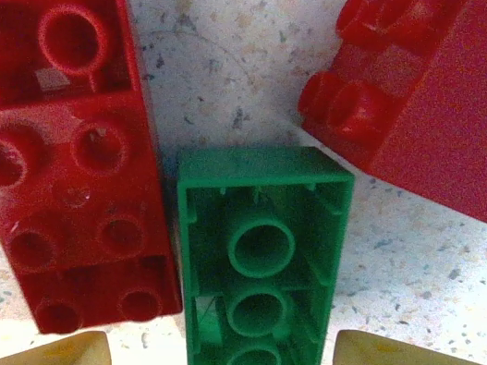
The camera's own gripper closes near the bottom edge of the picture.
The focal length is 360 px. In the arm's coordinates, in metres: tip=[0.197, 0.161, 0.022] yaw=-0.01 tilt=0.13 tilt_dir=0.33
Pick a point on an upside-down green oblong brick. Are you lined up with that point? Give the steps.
Upside-down green oblong brick: pixel (257, 267)
Going straight down, the gripper lands at: (222, 349)
Offset right in the picture ≈ 0.006 m
Offset up in the picture ≈ 0.030 m
Picture right, in the arm's axes = (cos(yaw), sin(yaw)) = (cos(-0.01), sin(-0.01)) = (1.000, -0.010)
Picture up, in the arm's axes = (-sin(yaw), cos(yaw)) = (0.010, 1.000)
Move = offset right * picture right + offset up * picture up = 0.006 * (1.000, -0.010) + 0.030 * (0.010, 1.000) = (0.006, 0.030) m
New position = tip + move = (0.197, 0.161) + (0.006, 0.030) = (0.203, 0.191) m
Distance to move = sqrt(0.006^2 + 0.030^2) = 0.031 m
Lined up (within 0.02 m)? 0.031 >= 0.02, so no
